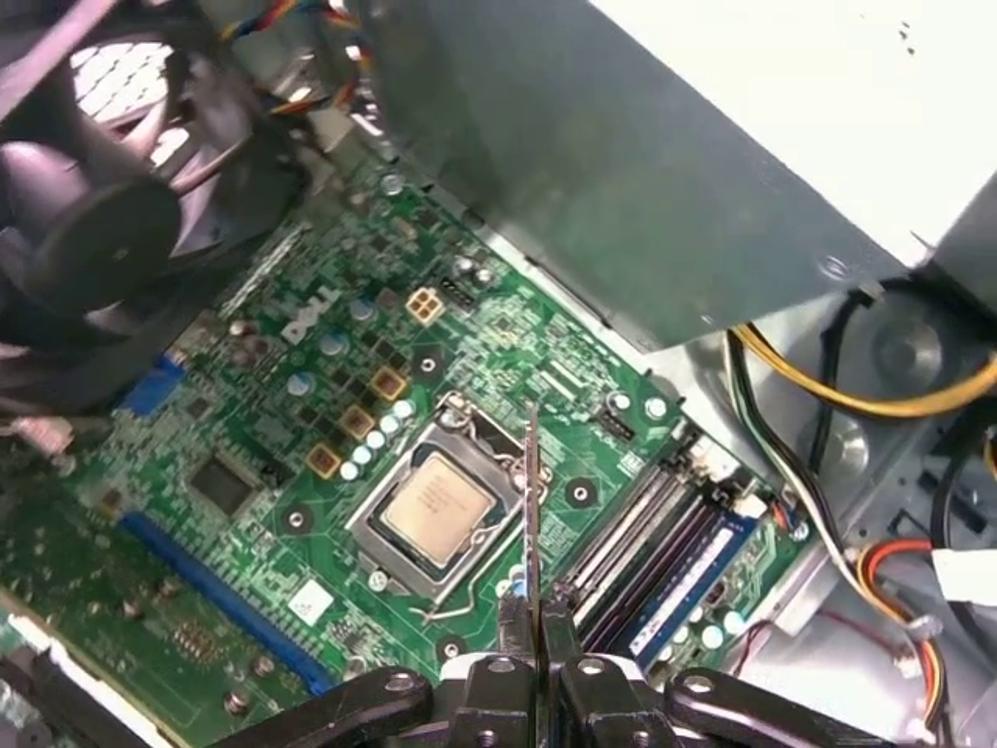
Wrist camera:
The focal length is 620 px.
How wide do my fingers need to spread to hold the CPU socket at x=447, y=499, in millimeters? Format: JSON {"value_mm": 47}
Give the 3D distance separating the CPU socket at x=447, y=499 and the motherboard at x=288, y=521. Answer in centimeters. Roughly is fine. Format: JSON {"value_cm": 6}
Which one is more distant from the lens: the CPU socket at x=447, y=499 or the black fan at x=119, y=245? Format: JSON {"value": "CPU socket"}
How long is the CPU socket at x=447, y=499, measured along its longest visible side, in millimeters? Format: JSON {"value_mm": 66}
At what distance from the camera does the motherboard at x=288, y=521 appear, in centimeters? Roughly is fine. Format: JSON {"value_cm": 23}
